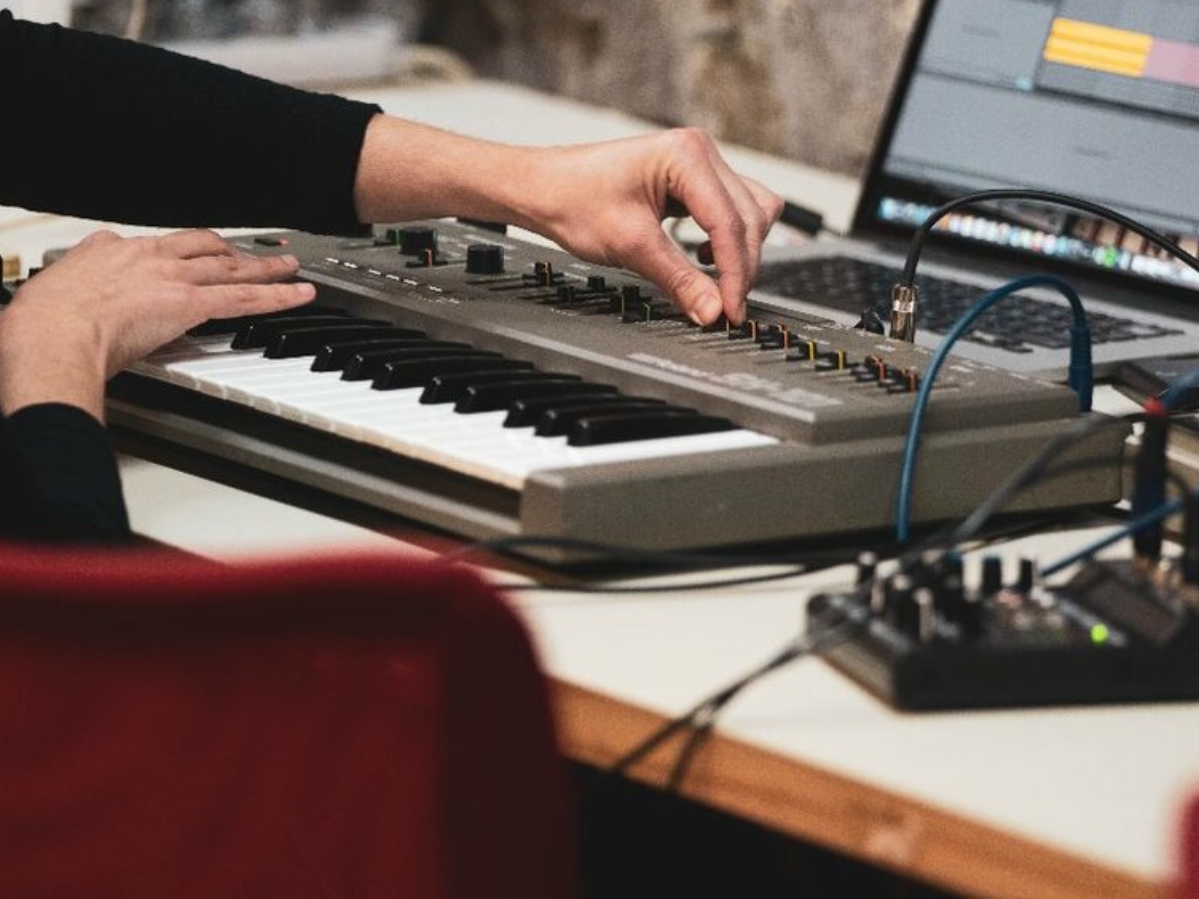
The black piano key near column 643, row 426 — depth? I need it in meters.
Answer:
approx. 1.28 metres
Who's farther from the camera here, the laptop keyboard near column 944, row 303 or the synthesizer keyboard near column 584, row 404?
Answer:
the laptop keyboard
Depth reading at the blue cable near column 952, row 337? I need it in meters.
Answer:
approx. 1.32 metres
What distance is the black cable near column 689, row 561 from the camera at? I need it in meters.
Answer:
approx. 1.23 metres
